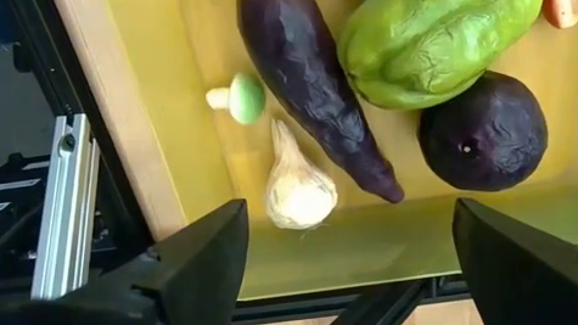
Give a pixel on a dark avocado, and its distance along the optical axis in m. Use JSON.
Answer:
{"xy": [487, 130], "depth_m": 0.209}

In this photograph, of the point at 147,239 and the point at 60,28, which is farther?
the point at 147,239

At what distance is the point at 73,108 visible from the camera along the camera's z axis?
263 millimetres

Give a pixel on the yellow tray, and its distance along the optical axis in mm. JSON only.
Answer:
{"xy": [152, 113], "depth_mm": 236}

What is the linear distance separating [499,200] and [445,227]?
4.4cm

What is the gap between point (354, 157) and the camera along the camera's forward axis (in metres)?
0.24

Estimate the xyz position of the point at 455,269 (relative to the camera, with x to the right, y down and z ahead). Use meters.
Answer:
(0.112, 0.072, 0.258)

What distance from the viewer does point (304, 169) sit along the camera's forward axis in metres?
0.26

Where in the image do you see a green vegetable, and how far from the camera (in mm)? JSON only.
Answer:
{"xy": [438, 29], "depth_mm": 180}

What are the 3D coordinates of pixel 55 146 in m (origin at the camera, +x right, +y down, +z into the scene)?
(-0.146, -0.010, 0.261)

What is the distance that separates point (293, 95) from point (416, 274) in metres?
0.15

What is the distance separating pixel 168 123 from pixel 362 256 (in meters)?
0.16

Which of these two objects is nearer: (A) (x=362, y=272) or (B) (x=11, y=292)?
(A) (x=362, y=272)

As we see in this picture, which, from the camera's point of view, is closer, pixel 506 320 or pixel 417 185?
pixel 506 320

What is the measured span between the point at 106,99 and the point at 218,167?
0.08m

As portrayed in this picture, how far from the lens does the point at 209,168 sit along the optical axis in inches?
10.56

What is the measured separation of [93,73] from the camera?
0.26m

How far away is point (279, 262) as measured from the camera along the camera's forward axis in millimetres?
289

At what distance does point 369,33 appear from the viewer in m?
0.19

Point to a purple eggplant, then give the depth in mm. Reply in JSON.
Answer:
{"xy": [312, 76], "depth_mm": 211}

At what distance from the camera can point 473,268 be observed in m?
0.09
